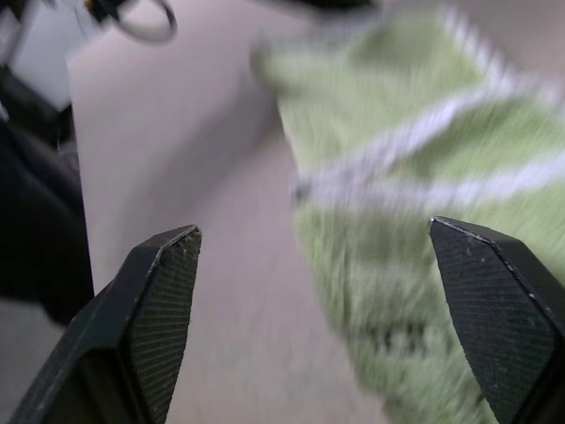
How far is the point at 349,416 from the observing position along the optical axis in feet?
0.46

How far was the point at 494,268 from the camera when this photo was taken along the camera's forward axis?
0.07 metres

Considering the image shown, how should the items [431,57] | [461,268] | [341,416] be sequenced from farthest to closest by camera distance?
[431,57] > [341,416] > [461,268]

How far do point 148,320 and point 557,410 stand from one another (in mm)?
70

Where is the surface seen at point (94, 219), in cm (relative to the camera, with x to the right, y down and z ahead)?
(-16.0, 0.6, 31.4)

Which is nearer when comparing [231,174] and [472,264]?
[472,264]

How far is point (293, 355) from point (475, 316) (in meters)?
0.10

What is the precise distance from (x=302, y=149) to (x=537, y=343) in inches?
6.85

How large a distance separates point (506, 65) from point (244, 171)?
0.16 metres

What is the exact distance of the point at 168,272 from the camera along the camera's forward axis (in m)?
0.07

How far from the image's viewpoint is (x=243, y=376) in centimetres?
17.2

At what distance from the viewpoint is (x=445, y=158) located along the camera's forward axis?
0.17 metres

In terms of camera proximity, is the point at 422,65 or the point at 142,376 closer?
the point at 142,376

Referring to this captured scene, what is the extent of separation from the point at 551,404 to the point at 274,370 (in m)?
0.12

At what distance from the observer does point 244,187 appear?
0.23 metres

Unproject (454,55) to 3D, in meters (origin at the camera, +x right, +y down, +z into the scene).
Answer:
(0.095, -0.086, 0.202)

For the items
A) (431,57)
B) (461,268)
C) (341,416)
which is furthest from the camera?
(431,57)

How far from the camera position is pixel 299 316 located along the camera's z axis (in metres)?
0.17

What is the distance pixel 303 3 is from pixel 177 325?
0.18 m

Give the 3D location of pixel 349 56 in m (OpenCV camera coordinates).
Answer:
(0.043, -0.101, 0.240)

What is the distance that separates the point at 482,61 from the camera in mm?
189

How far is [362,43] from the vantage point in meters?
0.24

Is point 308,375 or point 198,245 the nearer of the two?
point 198,245
